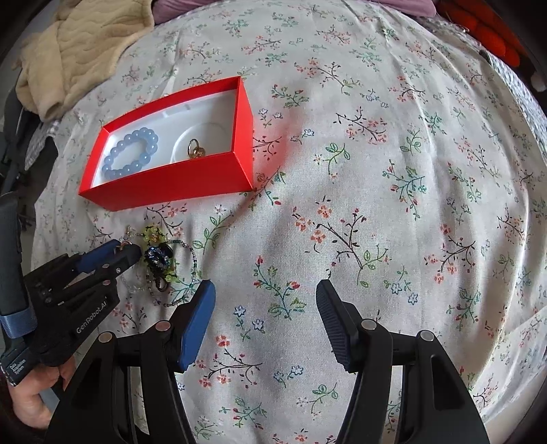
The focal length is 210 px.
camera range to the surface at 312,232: 16.1 centimeters
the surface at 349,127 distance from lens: 17.8 centimeters
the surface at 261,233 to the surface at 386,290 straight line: 11.1 centimeters
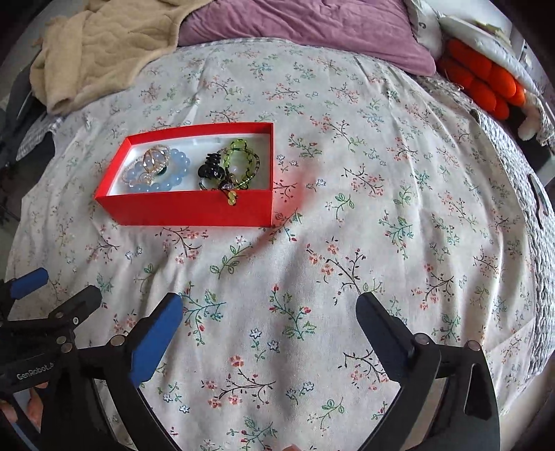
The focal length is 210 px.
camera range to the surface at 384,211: 21.8 centimeters
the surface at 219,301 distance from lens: 18.1 centimeters
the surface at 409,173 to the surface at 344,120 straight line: 12.5 centimeters
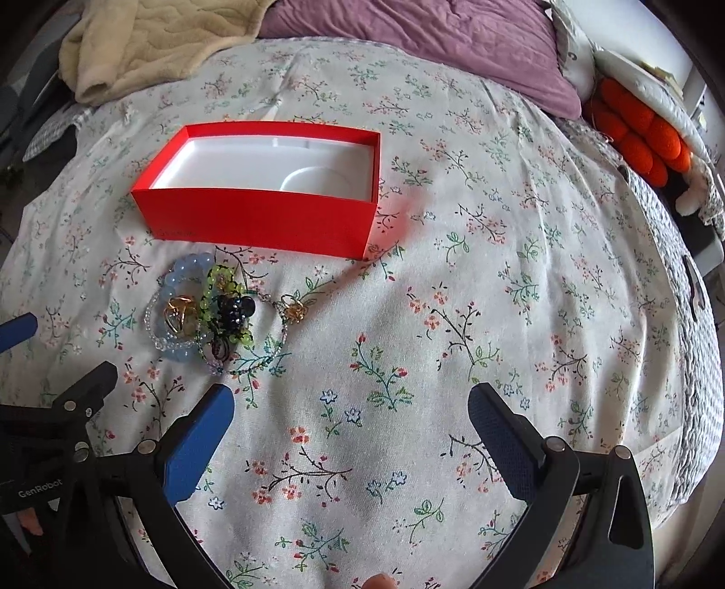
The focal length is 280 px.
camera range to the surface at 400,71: 31.5 centimeters
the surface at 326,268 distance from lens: 20.1 centimeters
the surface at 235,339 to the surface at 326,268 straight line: 8.1 centimeters
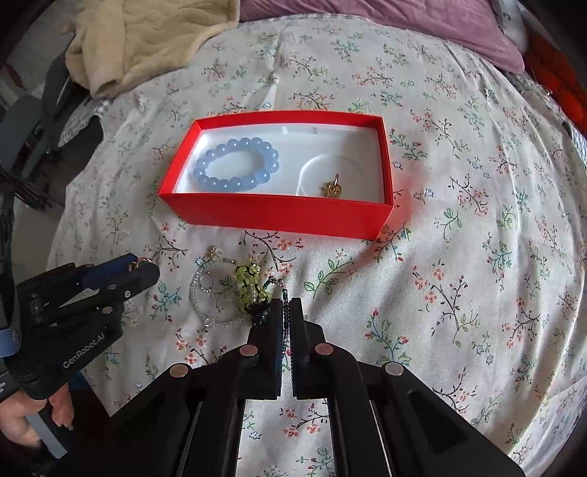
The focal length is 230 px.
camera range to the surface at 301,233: 19.4 centimeters
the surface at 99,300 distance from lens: 10.5 centimeters
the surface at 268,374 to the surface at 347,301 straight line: 11.5 centimeters
